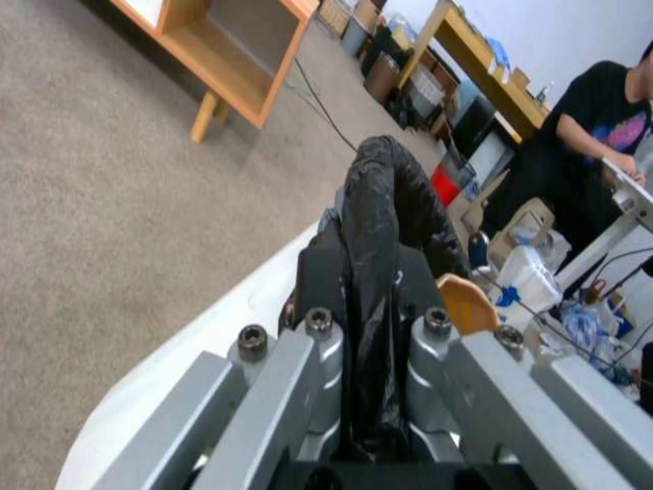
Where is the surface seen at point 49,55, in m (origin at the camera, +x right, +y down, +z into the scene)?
(-0.645, -0.325, 0.767)

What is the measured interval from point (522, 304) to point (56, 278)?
1762mm

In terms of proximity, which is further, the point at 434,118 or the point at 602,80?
the point at 434,118

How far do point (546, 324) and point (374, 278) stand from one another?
87.88 inches

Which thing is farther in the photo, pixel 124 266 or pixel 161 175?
pixel 161 175

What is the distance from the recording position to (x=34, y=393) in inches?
16.93

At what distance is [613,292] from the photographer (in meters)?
2.90

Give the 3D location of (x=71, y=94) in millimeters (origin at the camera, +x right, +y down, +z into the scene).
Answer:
(-581, -251, 746)

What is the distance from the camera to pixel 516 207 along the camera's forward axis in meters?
2.01

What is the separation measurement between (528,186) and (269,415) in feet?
7.39

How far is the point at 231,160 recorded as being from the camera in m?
1.00

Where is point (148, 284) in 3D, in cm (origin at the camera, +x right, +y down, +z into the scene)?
(-33.4, 5.8, 61.6)

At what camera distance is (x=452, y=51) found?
293.1 cm

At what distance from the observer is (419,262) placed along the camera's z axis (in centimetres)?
11.1

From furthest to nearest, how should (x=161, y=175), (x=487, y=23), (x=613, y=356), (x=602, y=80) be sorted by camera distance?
(x=487, y=23) → (x=613, y=356) → (x=602, y=80) → (x=161, y=175)

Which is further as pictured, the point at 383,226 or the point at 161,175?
the point at 161,175

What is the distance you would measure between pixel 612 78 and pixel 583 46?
209.6 cm

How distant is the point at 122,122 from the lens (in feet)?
2.61

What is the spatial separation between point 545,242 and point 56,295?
2.35 meters

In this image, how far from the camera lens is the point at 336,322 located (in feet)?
0.29

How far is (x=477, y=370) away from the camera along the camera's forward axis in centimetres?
6.9

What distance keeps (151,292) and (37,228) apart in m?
0.19

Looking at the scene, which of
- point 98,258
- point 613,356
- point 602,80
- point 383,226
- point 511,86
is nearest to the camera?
point 383,226
